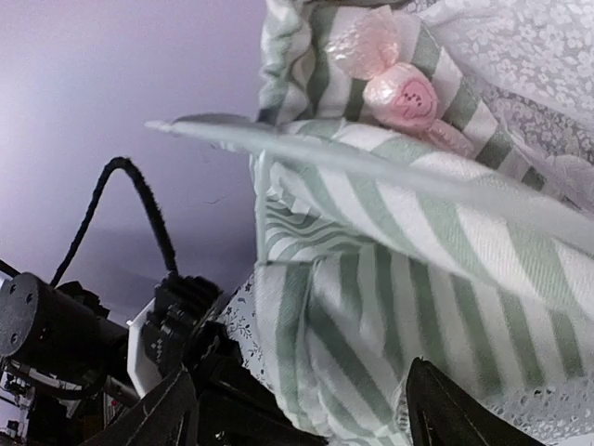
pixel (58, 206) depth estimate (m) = 0.47
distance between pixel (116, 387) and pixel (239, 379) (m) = 0.09
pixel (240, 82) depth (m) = 0.56
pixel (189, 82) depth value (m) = 0.52
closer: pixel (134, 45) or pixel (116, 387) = pixel (116, 387)
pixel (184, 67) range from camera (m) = 0.50
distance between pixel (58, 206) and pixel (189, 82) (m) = 0.34
